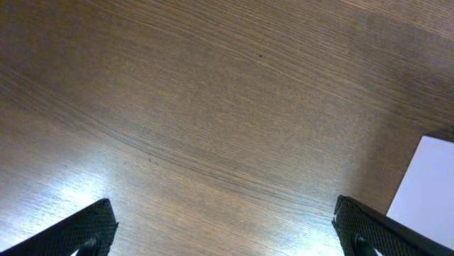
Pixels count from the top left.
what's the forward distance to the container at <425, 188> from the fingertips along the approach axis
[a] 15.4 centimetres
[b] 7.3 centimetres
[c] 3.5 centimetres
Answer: [a] 15.4 centimetres
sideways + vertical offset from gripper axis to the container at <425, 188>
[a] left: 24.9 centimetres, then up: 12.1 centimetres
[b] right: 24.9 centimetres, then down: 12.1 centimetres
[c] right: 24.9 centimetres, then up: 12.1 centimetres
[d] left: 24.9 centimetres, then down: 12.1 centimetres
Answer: [b] right: 24.9 centimetres, then down: 12.1 centimetres
